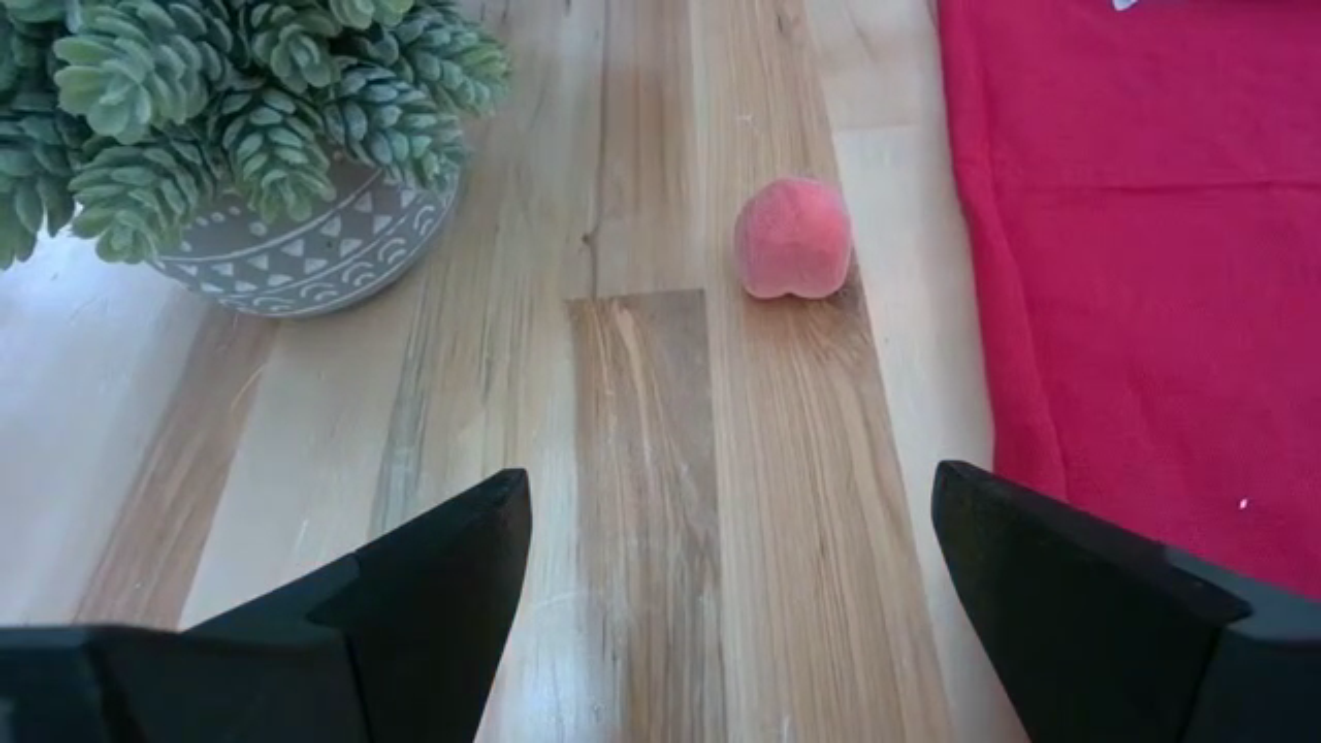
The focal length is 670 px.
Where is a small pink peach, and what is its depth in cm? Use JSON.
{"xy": [795, 236], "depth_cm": 17.1}
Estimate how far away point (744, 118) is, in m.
0.225
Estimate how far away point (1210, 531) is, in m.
0.139
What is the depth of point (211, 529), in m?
0.170
